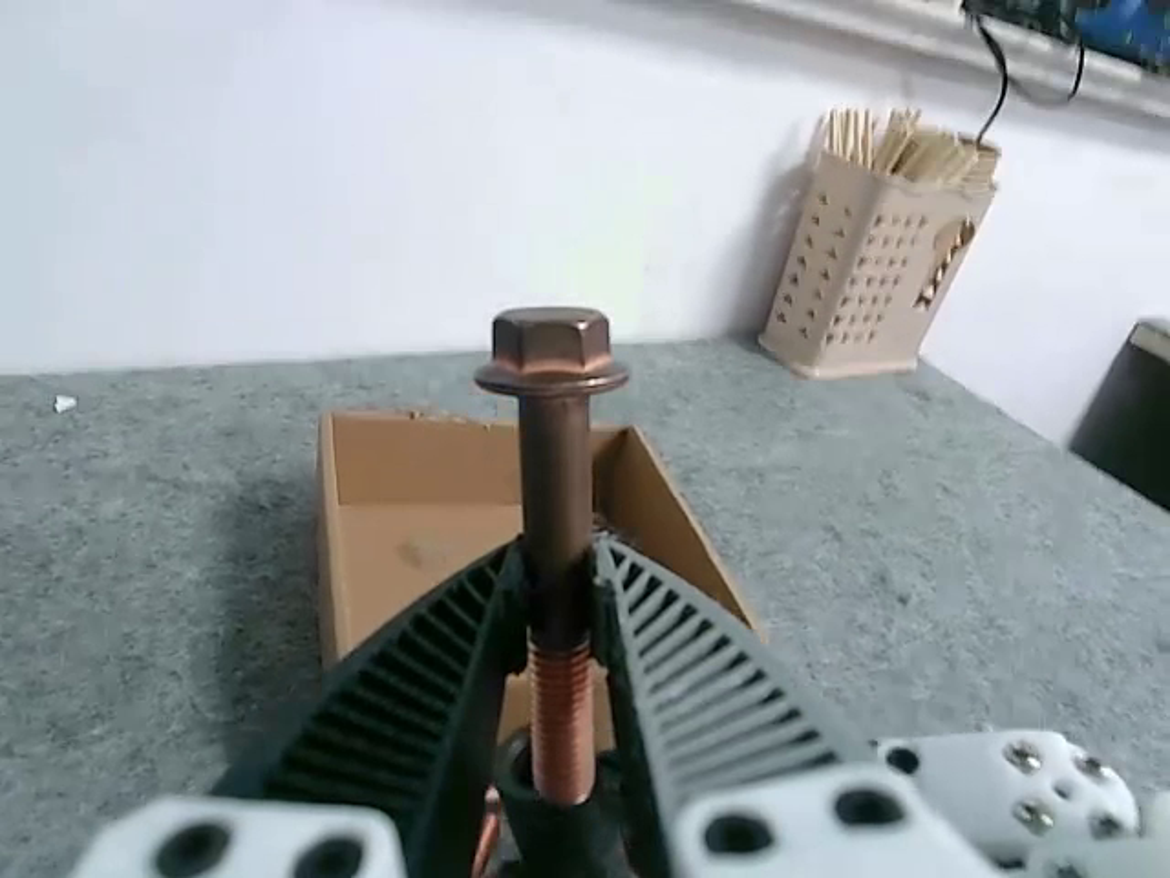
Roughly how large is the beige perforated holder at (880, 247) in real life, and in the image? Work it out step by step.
Physical size ≈ 16.0 cm
Edges: (839, 376), (905, 180)
Apparent size = sqrt((905 - 839)^2 + (376 - 180)^2) = 207 px
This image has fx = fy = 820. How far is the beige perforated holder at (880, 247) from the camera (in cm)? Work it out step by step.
Distance from the camera = focal length * physical size / apparent size = 820 * 16.0 / 207 = 63.4 cm
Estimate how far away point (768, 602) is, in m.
0.40
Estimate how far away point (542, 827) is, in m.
0.13
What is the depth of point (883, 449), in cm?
57.8
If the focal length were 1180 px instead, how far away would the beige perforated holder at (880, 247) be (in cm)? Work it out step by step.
Distance from the camera = focal length * physical size / apparent size = 1180 * 16.0 / 207 = 91.2 cm
